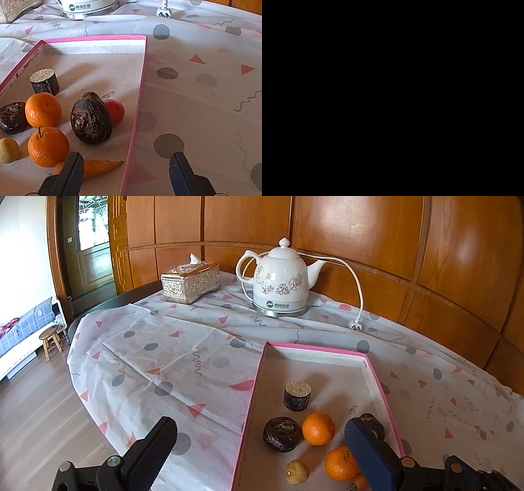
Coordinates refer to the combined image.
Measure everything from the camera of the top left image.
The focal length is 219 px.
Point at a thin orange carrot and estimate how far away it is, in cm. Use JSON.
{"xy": [100, 166], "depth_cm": 18.1}
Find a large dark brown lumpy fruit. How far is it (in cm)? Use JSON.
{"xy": [90, 117], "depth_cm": 19.1}
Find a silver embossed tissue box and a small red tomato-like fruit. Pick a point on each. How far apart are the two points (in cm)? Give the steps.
Silver embossed tissue box: at (13, 2), depth ≈ 55.3 cm
Small red tomato-like fruit: at (116, 111), depth ≈ 21.6 cm
Gap across the image ≈ 44.9 cm
Depth gap = 55.3 - 21.6 = 33.7 cm
Total distance = sqrt(gap across the image^2 + depth gap^2) = sqrt(44.9^2 + 33.7^2) = 56.1 cm
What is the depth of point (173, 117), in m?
0.235
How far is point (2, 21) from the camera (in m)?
0.563
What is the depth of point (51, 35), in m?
0.417
